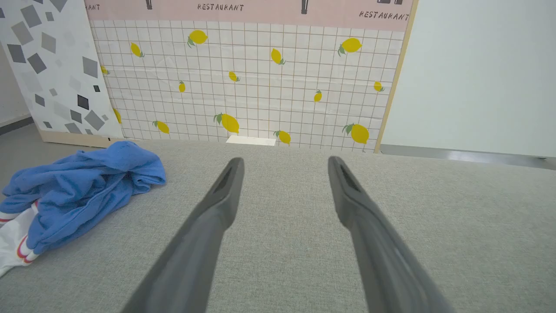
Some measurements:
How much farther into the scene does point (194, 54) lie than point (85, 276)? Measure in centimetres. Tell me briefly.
Point (194, 54) is 66.3 centimeters farther back.
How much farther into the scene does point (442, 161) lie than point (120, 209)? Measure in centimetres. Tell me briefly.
Point (442, 161) is 16.5 centimeters farther back.
